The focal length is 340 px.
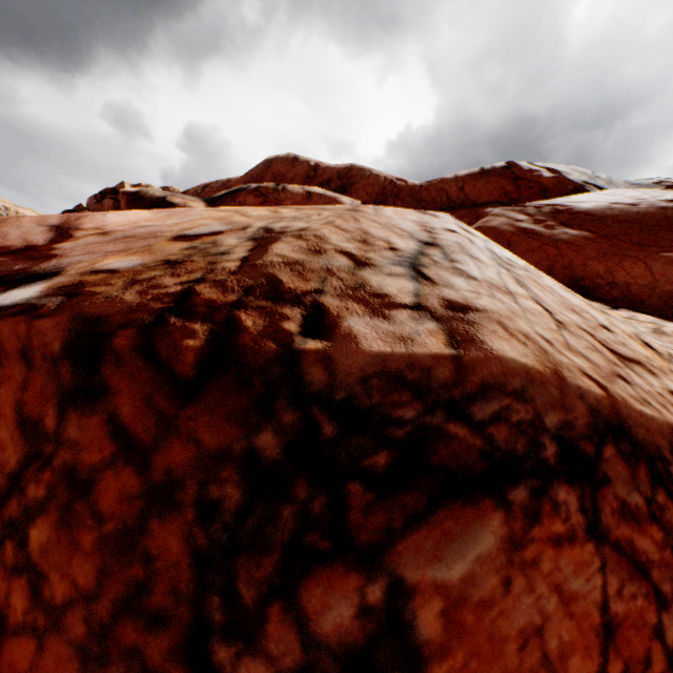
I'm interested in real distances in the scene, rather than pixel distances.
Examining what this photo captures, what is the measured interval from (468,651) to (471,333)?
2144 millimetres

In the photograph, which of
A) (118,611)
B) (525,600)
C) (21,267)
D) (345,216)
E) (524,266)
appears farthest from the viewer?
(524,266)

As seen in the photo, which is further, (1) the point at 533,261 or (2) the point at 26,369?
(1) the point at 533,261

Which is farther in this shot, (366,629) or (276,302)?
(276,302)

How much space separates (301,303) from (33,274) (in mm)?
2593

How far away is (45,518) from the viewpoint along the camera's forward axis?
2.14 m

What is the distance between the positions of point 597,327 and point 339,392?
4.24 meters

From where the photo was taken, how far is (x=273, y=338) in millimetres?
2334

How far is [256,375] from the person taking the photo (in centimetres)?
220

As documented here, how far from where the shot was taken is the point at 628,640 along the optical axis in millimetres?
2602

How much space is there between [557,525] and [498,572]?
2.15 feet

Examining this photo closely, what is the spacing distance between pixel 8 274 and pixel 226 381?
2739 millimetres

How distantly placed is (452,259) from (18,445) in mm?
4294

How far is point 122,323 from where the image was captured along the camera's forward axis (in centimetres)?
225

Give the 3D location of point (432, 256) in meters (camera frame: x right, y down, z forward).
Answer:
(1.14, -0.95, 3.98)

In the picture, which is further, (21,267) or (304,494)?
(21,267)

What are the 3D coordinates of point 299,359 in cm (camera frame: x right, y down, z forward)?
(-25, 15, 229)

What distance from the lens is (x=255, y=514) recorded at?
78.0 inches

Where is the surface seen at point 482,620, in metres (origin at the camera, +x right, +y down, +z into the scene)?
(0.94, 1.84, 2.18)

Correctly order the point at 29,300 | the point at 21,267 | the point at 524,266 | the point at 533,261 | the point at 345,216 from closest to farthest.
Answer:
the point at 29,300 → the point at 21,267 → the point at 345,216 → the point at 524,266 → the point at 533,261

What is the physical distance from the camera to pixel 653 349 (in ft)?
16.1

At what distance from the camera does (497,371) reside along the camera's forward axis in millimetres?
2635

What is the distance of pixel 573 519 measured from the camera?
263cm
